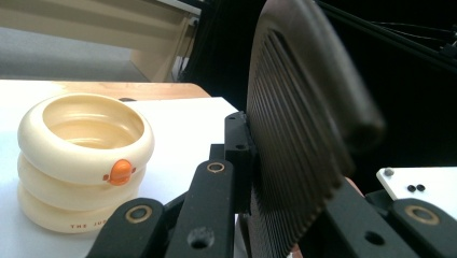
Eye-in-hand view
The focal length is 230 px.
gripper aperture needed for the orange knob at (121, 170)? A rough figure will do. 15mm
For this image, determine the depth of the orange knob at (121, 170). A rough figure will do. 179mm
